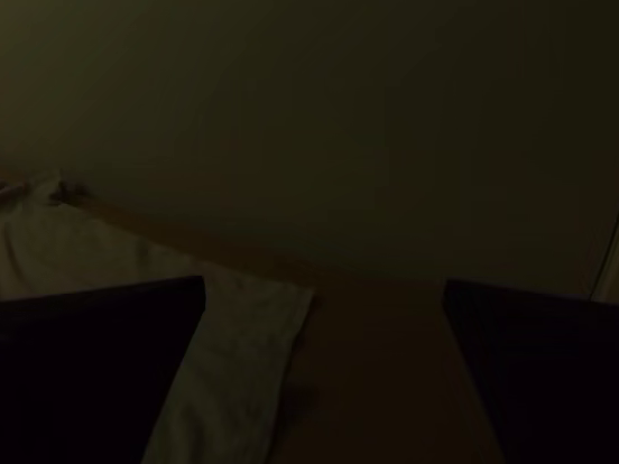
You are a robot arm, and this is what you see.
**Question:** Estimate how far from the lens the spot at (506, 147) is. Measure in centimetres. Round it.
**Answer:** The depth is 54 centimetres.

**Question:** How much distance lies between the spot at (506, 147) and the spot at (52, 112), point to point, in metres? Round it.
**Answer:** It's about 0.81 metres.

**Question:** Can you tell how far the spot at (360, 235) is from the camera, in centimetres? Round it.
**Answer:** I'd say 60 centimetres.

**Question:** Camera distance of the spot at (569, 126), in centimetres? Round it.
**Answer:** Roughly 52 centimetres.

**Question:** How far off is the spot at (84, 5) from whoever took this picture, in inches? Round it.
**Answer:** That's 20 inches.

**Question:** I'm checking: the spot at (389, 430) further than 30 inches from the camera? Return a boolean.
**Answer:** False

